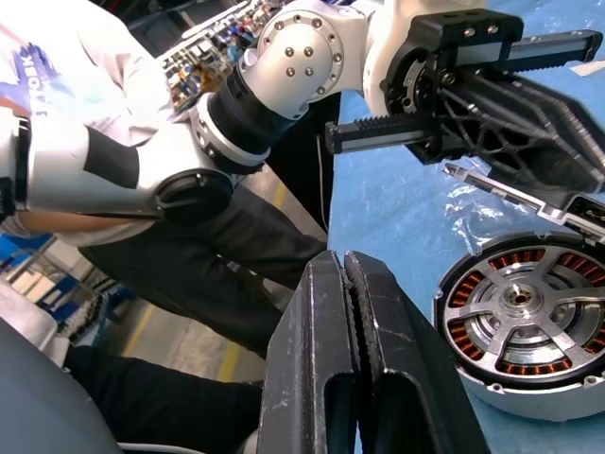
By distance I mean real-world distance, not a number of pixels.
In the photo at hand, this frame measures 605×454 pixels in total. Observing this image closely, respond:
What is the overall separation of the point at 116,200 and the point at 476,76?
24.0 centimetres

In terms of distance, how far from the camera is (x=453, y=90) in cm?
13.7

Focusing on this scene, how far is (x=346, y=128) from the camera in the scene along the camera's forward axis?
15.7 cm

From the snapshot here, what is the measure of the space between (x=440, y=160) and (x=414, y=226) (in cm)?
14.4

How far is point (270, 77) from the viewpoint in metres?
0.234

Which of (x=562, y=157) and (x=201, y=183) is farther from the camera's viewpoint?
(x=201, y=183)

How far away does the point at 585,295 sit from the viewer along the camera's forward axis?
16.6cm

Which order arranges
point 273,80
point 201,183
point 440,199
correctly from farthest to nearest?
point 440,199 > point 201,183 > point 273,80

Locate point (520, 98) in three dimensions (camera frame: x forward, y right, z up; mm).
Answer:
(110, 66, 39)

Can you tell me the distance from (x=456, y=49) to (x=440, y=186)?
0.682 feet

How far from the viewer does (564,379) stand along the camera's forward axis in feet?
0.499

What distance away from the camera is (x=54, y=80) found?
714mm

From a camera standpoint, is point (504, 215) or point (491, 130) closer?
point (491, 130)

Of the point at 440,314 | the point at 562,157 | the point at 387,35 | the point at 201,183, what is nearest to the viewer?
the point at 562,157

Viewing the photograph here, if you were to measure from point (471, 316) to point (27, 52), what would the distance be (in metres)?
0.875

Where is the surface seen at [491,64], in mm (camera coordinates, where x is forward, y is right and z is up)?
(138, 72, 62)

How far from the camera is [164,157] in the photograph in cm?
27.2

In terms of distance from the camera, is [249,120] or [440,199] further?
[440,199]

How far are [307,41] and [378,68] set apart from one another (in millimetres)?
69

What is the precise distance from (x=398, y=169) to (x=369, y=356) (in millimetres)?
349

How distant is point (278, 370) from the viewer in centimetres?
6.4

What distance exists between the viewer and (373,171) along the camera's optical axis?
41.6cm

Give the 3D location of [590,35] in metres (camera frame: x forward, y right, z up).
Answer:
(0.144, 0.113, 0.076)
